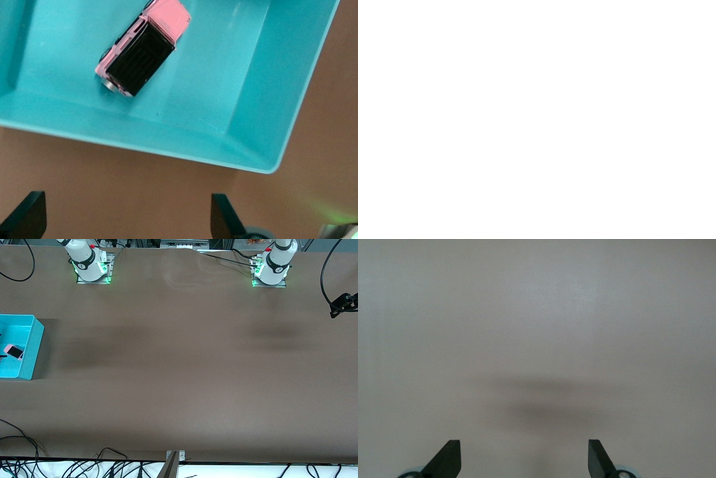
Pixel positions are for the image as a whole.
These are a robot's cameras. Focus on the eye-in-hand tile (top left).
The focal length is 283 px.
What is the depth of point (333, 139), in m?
0.491
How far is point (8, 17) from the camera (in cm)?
24.7
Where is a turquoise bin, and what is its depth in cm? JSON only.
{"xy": [3, 28], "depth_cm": 24.1}
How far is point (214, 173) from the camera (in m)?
0.426
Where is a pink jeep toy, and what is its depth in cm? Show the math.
Pixel: (143, 44)
Edges: (108, 88), (181, 3)
Size in pixels = sqrt((181 - 108)^2 + (88 - 3)^2) = 112 px
Actual size: about 12.8 cm
Distance = focal length * actual size / size in pixels = 283 * 12.8 / 112 = 32.3 cm
